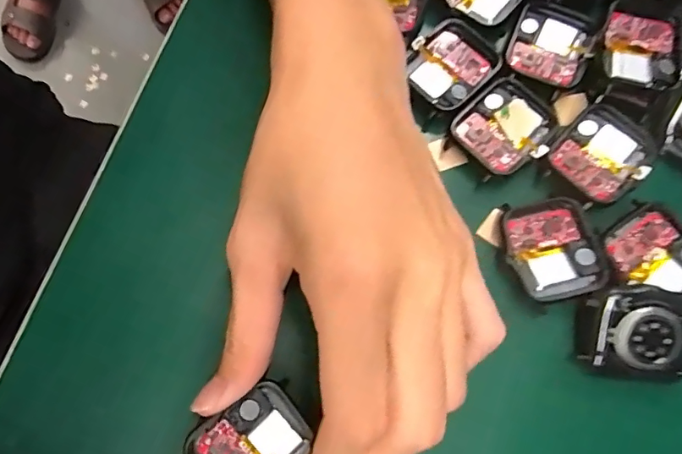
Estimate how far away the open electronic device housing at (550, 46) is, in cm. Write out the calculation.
Edge pixels: (513, 28), (590, 59)
True size ≈ 3.9 cm
Size in the image = sqrt((590 - 513)^2 + (59 - 28)^2) = 83 px
Focal length ≈ 490 px
Depth = focal length * true size / size in the image = 490 * 3.9 / 83 = 23.0 cm
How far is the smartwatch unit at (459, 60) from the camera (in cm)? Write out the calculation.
Edge pixels: (478, 34), (415, 97)
True size ≈ 4.1 cm
Size in the image = sqrt((478 - 415)^2 + (97 - 34)^2) = 89 px
Depth = focal length * true size / size in the image = 490 * 4.1 / 89 = 22.6 cm
